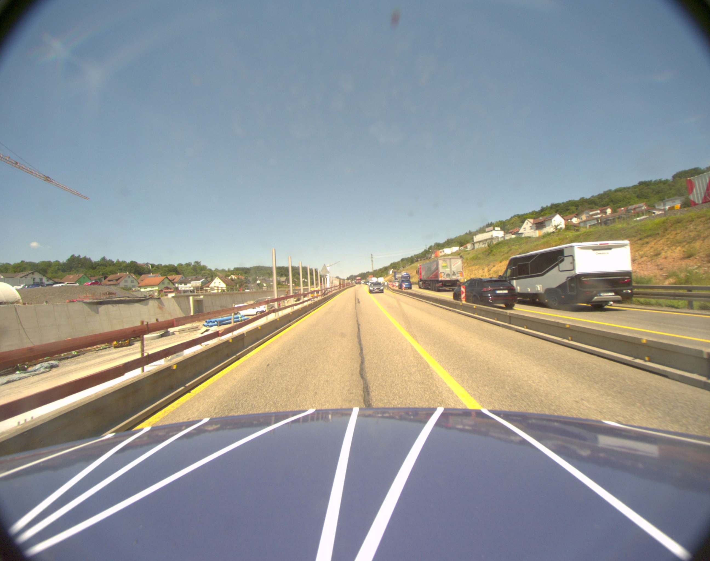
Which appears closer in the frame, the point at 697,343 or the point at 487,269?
the point at 697,343

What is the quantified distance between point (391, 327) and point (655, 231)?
22.0 m

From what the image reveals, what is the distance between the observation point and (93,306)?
2622cm

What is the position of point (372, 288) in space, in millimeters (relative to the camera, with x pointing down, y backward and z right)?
(614, -32291, 2124)

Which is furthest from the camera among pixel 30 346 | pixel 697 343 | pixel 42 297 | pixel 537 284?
pixel 42 297

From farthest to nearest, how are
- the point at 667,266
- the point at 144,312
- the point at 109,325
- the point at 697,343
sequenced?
the point at 144,312 → the point at 109,325 → the point at 667,266 → the point at 697,343

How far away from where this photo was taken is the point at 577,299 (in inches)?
377

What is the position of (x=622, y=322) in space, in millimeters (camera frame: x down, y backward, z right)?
(1279, -8123, 8657)

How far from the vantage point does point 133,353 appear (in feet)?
12.0

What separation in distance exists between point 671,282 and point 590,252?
879 centimetres

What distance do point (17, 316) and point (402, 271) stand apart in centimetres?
5667

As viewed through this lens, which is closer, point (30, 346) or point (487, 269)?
point (30, 346)

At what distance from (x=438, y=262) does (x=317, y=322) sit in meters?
18.9

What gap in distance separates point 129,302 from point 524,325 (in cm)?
4018

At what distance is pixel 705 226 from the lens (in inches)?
585

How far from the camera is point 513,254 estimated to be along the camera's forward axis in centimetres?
3644

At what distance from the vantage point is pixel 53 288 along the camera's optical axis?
51.0 m

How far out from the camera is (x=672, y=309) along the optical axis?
9.68m

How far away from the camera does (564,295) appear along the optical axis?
10.4 meters

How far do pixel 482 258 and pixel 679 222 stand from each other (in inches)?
1218

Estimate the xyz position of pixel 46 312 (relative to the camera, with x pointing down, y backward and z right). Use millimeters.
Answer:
(2621, -22209, -27623)

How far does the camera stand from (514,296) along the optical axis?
997 cm
